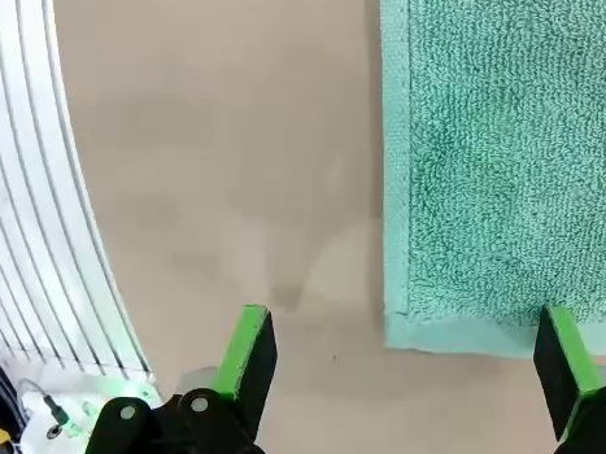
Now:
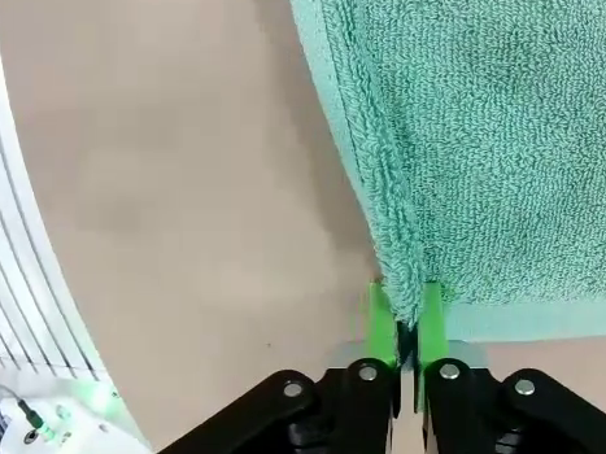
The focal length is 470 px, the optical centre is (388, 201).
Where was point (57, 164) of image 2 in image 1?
[118, 164]
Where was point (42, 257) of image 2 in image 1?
[77, 253]
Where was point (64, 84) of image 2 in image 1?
[130, 83]
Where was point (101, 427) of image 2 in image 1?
hidden
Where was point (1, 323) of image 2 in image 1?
[30, 317]
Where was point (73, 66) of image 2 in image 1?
[141, 64]
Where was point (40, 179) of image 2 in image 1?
[97, 179]
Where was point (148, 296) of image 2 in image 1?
[208, 304]
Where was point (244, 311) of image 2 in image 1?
[310, 324]
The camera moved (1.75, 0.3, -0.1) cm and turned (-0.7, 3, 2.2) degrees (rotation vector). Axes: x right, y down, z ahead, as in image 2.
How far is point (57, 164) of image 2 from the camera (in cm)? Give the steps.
In image 1: (118, 164)
Lens distortion: too large to triangulate
Depth ~ 13.7 cm
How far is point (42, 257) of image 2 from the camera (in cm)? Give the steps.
In image 1: (77, 253)
Lens distortion: too large to triangulate
Depth ~ 31.3 cm
